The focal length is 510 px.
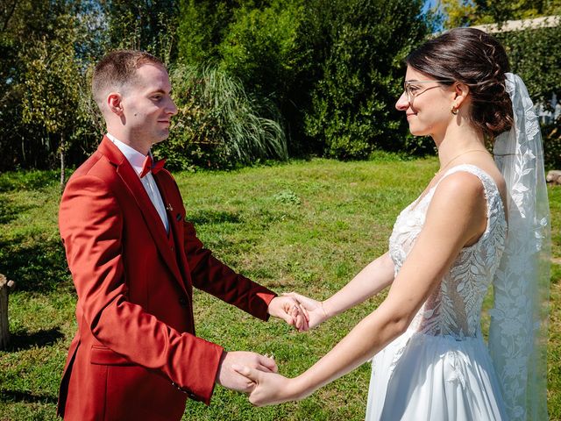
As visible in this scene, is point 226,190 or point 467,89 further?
point 226,190

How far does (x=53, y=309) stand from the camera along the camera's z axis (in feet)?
18.2

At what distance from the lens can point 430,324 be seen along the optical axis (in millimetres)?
2145

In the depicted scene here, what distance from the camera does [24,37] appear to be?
19.4 m

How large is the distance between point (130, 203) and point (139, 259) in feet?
0.73

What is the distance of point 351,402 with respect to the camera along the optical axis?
4.00m

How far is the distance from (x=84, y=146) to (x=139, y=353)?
12.8m

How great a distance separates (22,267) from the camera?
21.8 feet

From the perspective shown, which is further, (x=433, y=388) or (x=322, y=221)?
(x=322, y=221)

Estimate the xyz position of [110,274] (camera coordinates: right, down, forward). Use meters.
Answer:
(-0.62, 0.23, 1.86)

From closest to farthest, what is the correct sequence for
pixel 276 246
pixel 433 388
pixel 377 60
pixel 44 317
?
pixel 433 388 → pixel 44 317 → pixel 276 246 → pixel 377 60

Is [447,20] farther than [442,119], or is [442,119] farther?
[447,20]

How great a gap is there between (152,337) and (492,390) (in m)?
1.40

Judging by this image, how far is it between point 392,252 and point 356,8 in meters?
15.5

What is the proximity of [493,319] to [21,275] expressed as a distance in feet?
19.0

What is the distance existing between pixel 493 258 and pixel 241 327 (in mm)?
3510

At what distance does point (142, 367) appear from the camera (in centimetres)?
204

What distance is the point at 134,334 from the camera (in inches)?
72.3

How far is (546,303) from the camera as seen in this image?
2.58 metres

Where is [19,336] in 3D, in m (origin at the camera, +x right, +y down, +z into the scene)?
(-2.55, 1.23, 4.98)

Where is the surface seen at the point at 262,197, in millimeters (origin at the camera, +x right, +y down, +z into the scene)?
(-363, -257, 10289)

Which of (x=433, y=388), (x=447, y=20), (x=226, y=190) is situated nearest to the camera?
(x=433, y=388)

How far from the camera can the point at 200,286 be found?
281 centimetres
